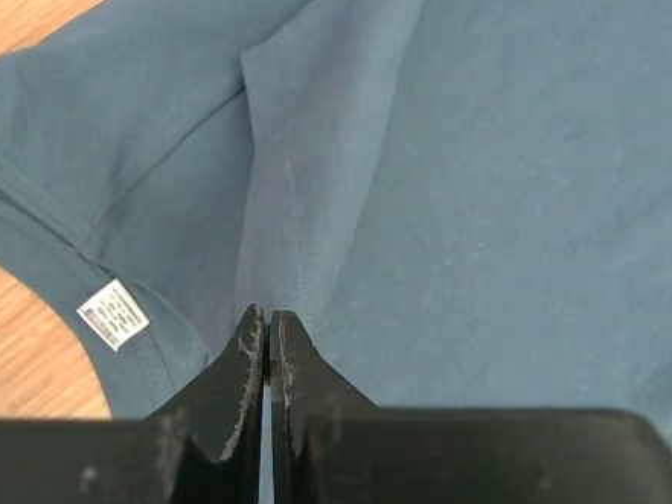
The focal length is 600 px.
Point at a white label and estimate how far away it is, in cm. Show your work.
Position in the image: (112, 312)
Endpoints: (96, 294), (131, 337)
Size in the image = √((131 − 96)² + (337 − 294)²) = 55 px
True size ≈ 2.6 cm
Depth = focal length × true size / size in the image = 600 × 2.6 / 55 = 28.4 cm
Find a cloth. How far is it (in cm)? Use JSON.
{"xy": [441, 118], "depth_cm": 30.0}
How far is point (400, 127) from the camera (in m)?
0.298
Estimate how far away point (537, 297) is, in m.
0.302
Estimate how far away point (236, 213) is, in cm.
29.1
